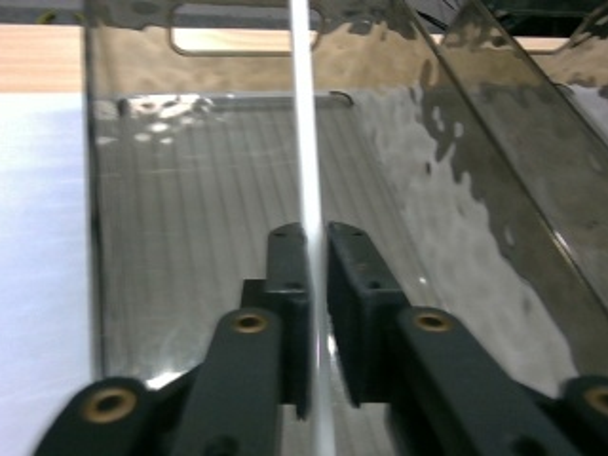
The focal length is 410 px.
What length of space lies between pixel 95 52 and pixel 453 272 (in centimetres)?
18.5

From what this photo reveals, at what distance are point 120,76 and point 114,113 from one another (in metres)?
0.024

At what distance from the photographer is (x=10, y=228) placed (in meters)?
0.179

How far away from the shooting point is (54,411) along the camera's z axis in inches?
5.83

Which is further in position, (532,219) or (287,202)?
(287,202)

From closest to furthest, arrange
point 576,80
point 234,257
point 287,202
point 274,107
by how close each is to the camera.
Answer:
point 234,257 → point 287,202 → point 274,107 → point 576,80

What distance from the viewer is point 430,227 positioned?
0.213 metres

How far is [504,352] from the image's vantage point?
176 millimetres

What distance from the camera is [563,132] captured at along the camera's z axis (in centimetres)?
20.0

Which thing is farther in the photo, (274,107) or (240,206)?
(274,107)

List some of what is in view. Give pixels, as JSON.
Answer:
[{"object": "chopstick", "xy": [306, 190]}]

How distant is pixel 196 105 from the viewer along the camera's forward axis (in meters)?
0.244

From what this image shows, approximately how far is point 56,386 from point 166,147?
12.8 centimetres

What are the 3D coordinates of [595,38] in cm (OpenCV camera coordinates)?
(21.4, -14.0, 31.5)

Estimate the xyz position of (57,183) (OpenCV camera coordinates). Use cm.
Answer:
(-12.3, -2.2, 19.7)

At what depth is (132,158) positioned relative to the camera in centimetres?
21.1

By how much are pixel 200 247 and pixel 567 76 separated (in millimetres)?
329

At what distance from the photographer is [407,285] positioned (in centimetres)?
21.1
